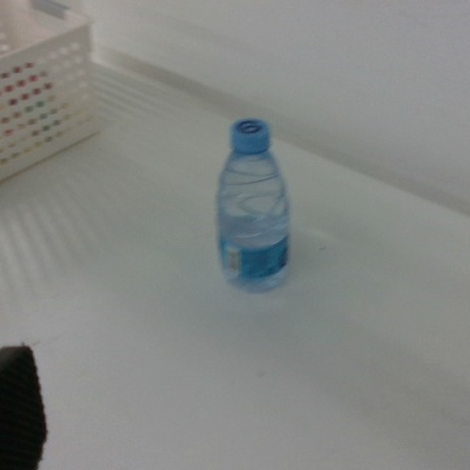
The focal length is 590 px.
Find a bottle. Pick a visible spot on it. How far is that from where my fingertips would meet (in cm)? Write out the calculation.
Where the fingertips would meet: at (277, 396), depth ≈ 11.9 cm
Bottle: at (253, 208), depth ≈ 50.6 cm
Ahead = object depth − fingertip depth = 50.6 − 11.9 = 38.7 cm
Right of the fingertips ≈ 0.4 cm
Down from the fingertips ≈ -5.7 cm
Total distance = √(ahead² + right² + down²) = √(38.7² + 0.4² + (-5.7)²) = 39.1 cm
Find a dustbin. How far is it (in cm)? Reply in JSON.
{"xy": [4, 111], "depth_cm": 65.7}
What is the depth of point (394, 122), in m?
0.709
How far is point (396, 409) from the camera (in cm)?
47.1
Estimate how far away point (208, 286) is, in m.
0.567
